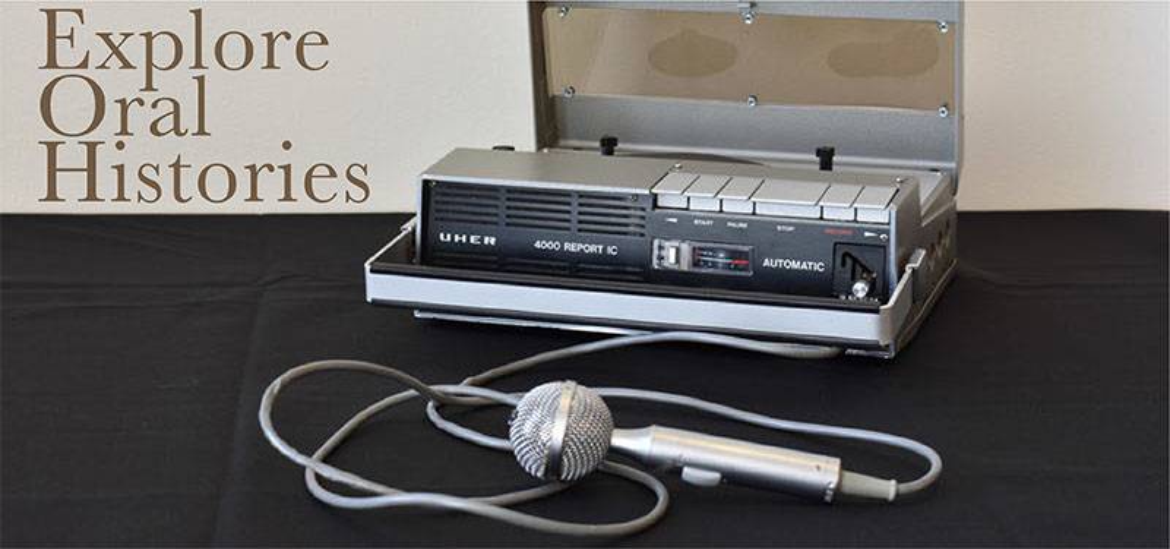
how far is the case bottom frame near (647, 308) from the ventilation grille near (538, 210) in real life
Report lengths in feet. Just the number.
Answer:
0.3
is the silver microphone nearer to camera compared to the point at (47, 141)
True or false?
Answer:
True.
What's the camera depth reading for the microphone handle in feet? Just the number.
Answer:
4.0
